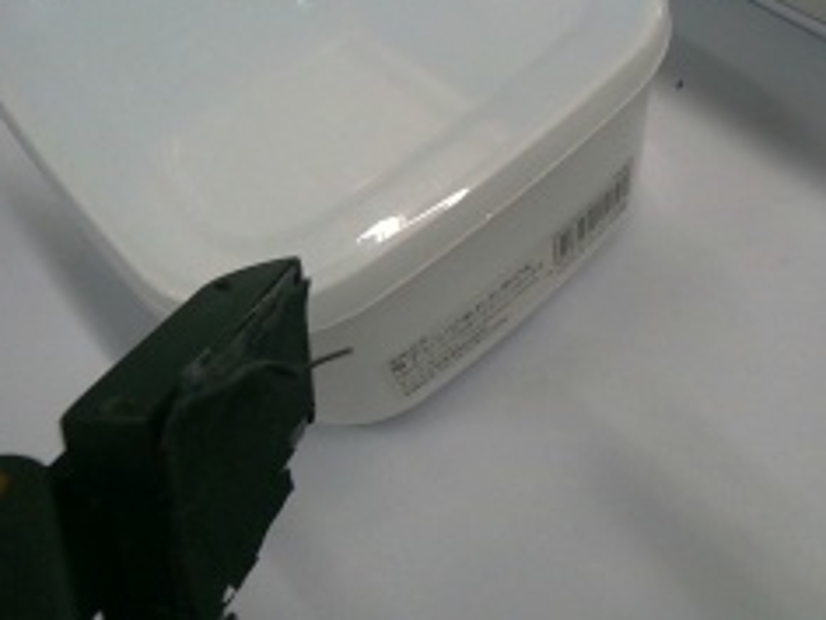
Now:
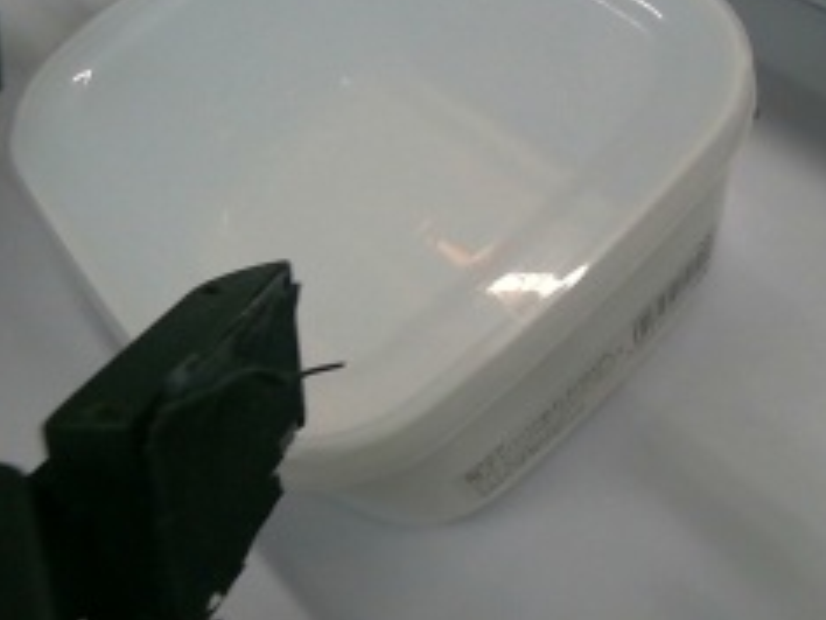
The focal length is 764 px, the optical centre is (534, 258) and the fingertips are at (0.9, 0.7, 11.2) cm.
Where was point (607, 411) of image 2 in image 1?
[530, 330]
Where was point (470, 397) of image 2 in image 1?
[395, 267]
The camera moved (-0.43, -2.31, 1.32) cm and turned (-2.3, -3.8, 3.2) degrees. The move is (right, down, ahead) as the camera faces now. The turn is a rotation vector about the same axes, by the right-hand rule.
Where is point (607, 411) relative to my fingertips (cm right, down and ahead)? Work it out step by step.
Same point in image 1: (530, 330)
Lens distortion: small
Without the rotation = (530, 330) rotated by (2.3, 3.8, -3.2) degrees = (584, 298)
Parallax in y = 298 - 411 = -113 px
Pixels from centre = 298 - 258 = 40 px
Depth = (focal length * move down - pixels from centre * move ahead) / parallax = (764 * (-2.31) - 40 * 1.32) / (-113) = (-1764.84 - 52.8) / (-113) = -1817.64 / (-113) = 16.1 cm
Right of the camera = (x - centre x) * depth / focal length = (607 - 534) * 16.1 / 764 = 1.5 cm
Down from the camera = (y - centre y) * depth / focal length = (411 - 258) * 16.1 / 764 = 3.2 cm
From the fingertips = (right, down, depth) - fingertips = (1.5, 3.2, 16.1) - (0.9, 0.7, 11.2) = (0.6, 2.5, 4.9) cm
Is that point where the fingertips would close? no
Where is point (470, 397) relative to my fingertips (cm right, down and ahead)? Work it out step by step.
Same point in image 1: (395, 267)
Lens distortion: small
Without the rotation = (395, 267) rotated by (2.3, 3.8, -3.2) degrees = (447, 243)
Parallax in y = 243 - 397 = -154 px
Pixels from centre = 243 - 258 = -15 px
Depth = (focal length * move down - pixels from centre * move ahead) / parallax = (764 * (-2.31) - (-15) * 1.32) / (-154) = (-1764.84 - (-19.8)) / (-154) = -1745.04 / (-154) = 11.3 cm
Right of the camera = (x - centre x) * depth / focal length = (470 - 534) * 11.3 / 764 = -0.9 cm
Down from the camera = (y - centre y) * depth / focal length = (397 - 258) * 11.3 / 764 = 2.1 cm
From the fingertips = (right, down, depth) - fingertips = (-0.9, 2.1, 11.3) - (0.9, 0.7, 11.2) = (-1.8, 1.4, 0.1) cm
Is that point where the fingertips would close? maybe
